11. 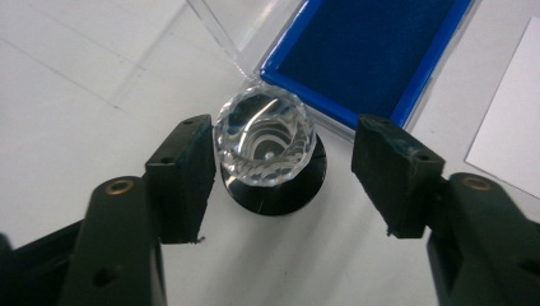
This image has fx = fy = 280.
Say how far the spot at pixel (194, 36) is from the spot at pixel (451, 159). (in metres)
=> 0.173 m.
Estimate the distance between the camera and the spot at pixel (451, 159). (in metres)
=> 0.152 m.
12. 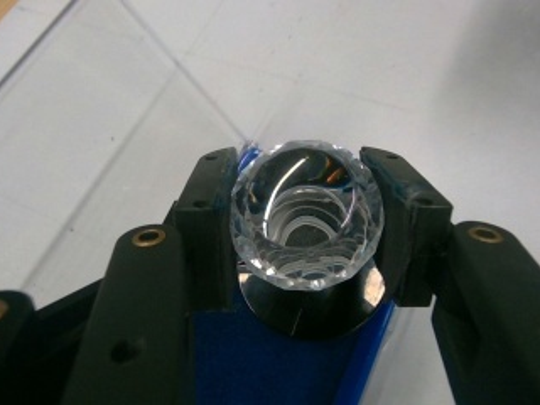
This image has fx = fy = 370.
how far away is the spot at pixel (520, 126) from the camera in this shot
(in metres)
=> 0.165 m.
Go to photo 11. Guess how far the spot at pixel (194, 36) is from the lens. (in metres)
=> 0.180 m.
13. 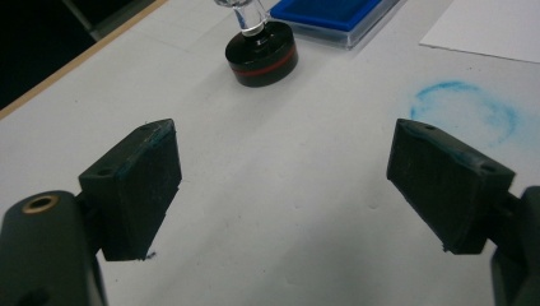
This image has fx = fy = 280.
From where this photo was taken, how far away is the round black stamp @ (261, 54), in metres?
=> 0.192 m.
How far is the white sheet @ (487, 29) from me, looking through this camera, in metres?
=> 0.172 m.
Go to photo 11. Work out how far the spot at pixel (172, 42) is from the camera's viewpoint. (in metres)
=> 0.180 m.
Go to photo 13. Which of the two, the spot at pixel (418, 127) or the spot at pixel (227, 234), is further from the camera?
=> The spot at pixel (227, 234).
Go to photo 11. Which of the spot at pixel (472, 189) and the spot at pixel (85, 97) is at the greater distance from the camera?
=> The spot at pixel (85, 97).
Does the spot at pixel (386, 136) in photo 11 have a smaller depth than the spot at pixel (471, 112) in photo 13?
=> Yes.
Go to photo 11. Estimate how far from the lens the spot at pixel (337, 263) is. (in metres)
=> 0.143 m.
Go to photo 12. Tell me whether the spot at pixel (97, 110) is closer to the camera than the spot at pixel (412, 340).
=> No.
